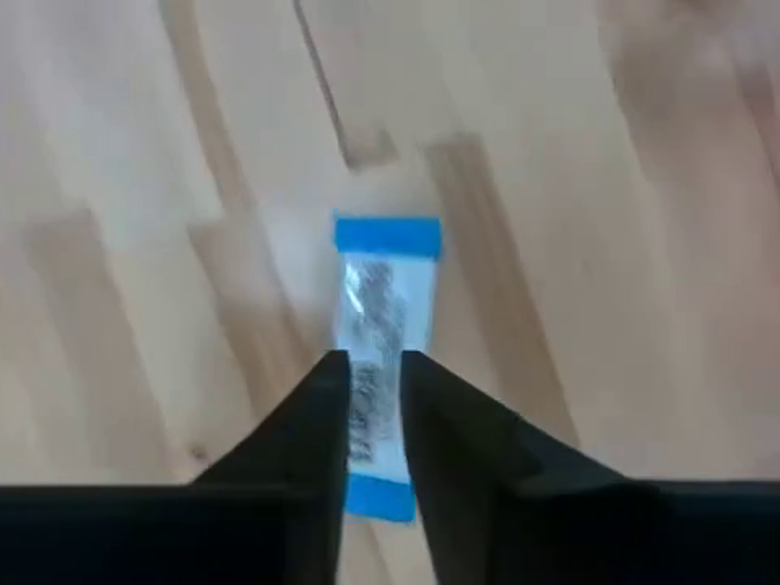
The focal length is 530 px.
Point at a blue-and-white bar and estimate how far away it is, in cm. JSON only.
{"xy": [384, 351], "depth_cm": 16.7}
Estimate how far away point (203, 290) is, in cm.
17.8
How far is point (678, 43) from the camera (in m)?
0.163
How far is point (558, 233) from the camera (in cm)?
16.8
